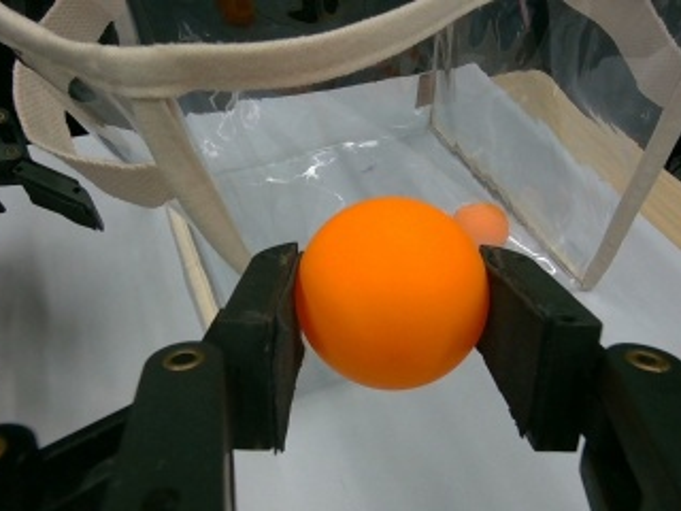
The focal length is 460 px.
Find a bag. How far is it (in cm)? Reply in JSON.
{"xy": [273, 111], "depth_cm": 42.5}
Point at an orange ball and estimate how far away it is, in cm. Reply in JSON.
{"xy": [482, 218], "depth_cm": 30.6}
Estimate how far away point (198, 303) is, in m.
0.290
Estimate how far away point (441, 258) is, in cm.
7.6
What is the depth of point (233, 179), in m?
0.370
